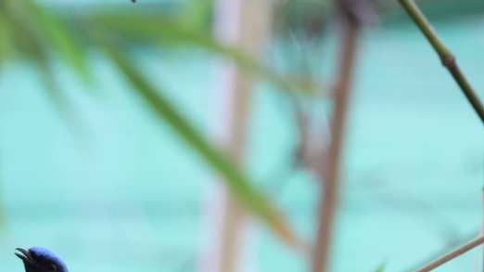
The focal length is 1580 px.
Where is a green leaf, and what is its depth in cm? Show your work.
Position in the image: (198, 42)
Endpoints: (94, 15), (319, 89)
Size in pixels = √((319 − 94)² + (89 − 15)²) = 237 px
Real size ≈ 13.0 cm
Depth = focal length × real size / size in pixels = 1580 × 13.0 / 237 = 86.7 cm
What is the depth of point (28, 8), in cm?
83.2
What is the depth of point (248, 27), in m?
0.985
